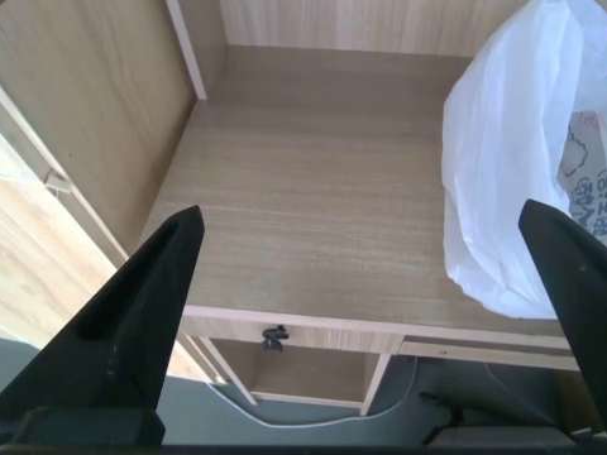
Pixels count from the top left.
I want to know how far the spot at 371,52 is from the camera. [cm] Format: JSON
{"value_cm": 66.2}
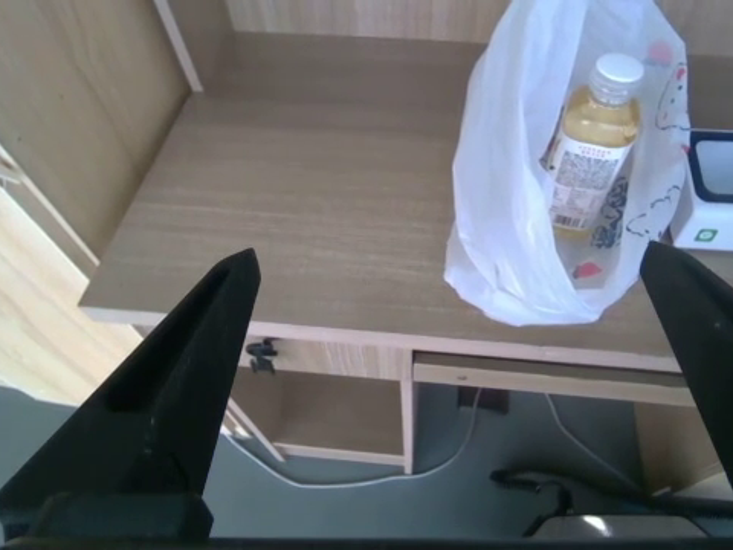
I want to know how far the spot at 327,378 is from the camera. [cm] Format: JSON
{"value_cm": 102.9}
